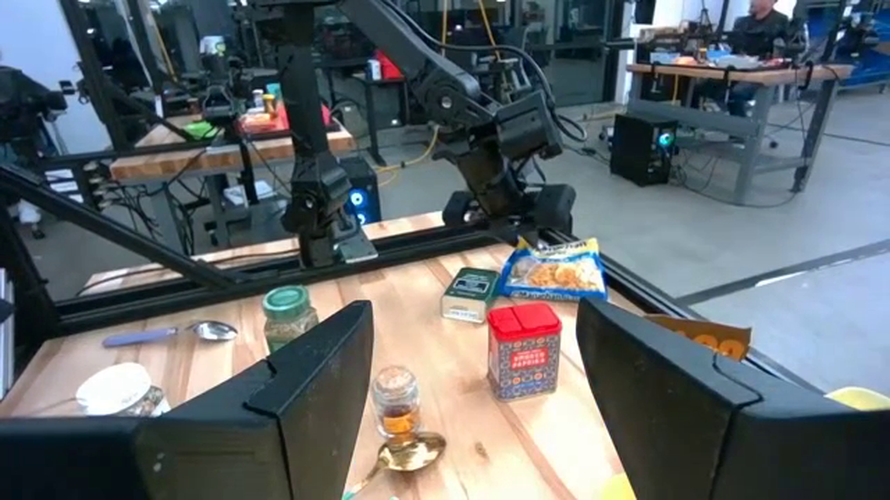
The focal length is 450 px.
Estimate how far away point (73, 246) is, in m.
2.71
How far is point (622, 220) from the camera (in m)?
2.91
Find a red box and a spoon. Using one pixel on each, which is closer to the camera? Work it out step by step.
Red box: pixel (523, 325), depth ≈ 42.1 cm
Spoon: pixel (409, 453), depth ≈ 37.9 cm
Comparison: 37.9 < 42.1
Closer: spoon
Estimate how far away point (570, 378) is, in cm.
47.1
